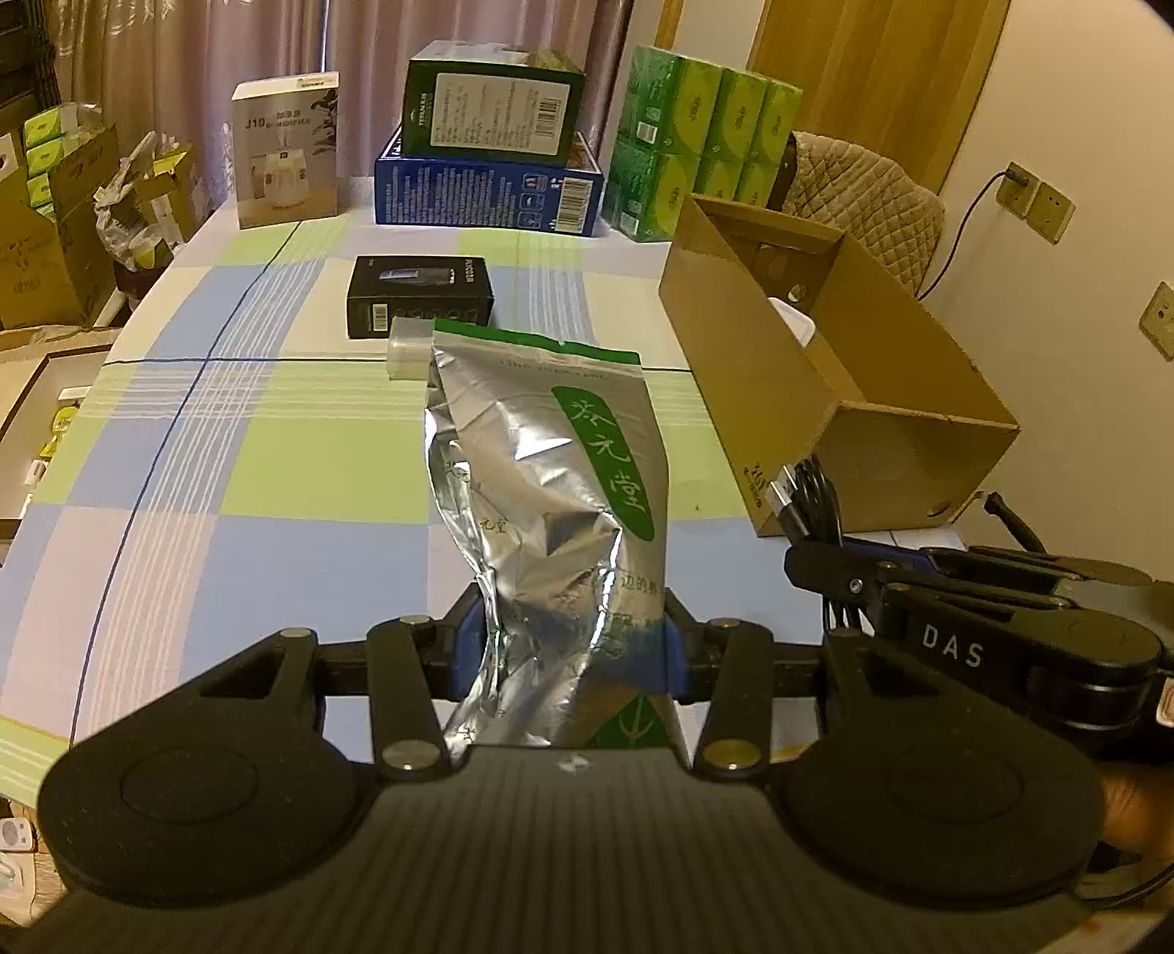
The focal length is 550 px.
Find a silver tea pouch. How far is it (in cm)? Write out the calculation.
Location: (548, 468)
Opposite edges: (454, 538), (665, 528)
Span in pixels = √((665 - 454)² + (538 - 528)²) = 211 px
Real span ≈ 5.4 cm
Depth = focal length × real span / span in pixels = 550 × 5.4 / 211 = 14.1 cm
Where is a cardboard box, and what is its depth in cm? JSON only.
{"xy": [902, 422], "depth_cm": 30.5}
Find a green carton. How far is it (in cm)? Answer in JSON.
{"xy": [743, 91], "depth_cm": 57.0}
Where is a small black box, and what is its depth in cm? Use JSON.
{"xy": [389, 286], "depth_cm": 44.5}
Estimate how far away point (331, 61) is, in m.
1.108
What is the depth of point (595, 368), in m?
0.173
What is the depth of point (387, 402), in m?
0.412
